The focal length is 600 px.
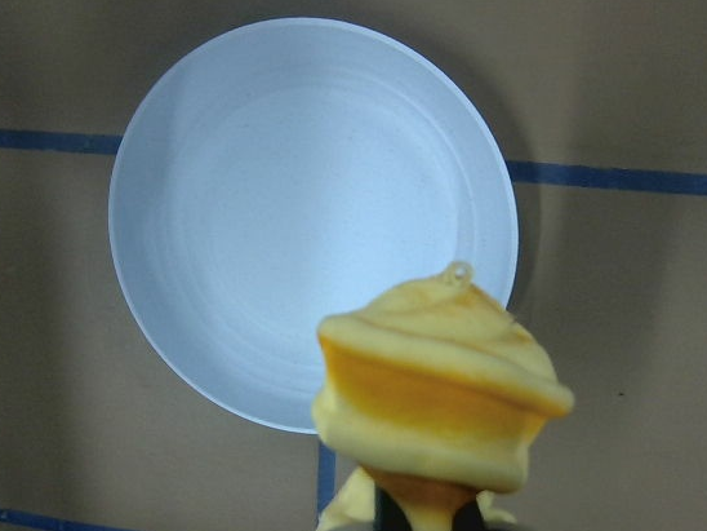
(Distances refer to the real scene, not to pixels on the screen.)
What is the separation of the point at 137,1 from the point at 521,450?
28.8cm

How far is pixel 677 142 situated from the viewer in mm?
275

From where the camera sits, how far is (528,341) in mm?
123

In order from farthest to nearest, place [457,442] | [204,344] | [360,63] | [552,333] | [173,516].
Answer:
1. [173,516]
2. [204,344]
3. [552,333]
4. [360,63]
5. [457,442]

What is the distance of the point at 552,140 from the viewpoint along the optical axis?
0.936 feet

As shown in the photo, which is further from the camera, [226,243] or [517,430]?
[226,243]

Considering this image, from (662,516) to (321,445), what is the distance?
0.190m

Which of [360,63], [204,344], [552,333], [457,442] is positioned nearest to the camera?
[457,442]

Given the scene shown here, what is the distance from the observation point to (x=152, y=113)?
289 mm

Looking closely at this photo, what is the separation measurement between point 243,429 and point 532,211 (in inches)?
7.95

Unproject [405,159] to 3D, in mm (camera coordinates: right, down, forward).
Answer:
(26, -52, 296)

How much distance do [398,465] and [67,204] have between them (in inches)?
11.18

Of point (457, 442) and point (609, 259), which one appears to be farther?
point (609, 259)

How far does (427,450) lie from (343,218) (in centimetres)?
20.3

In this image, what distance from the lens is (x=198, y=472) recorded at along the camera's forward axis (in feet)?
1.176

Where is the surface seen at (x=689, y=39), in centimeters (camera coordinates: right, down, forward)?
(15.1, -10.1, 26.6)

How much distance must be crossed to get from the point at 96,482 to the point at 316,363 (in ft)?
0.548

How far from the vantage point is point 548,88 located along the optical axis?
0.920 ft

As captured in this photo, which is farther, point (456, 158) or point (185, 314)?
point (185, 314)

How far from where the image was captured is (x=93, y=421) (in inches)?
14.29

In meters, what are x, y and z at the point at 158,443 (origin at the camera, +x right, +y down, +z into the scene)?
(-0.116, 0.106, 0.359)

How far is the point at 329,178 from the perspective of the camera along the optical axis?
305 millimetres

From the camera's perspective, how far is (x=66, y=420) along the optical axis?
0.366m
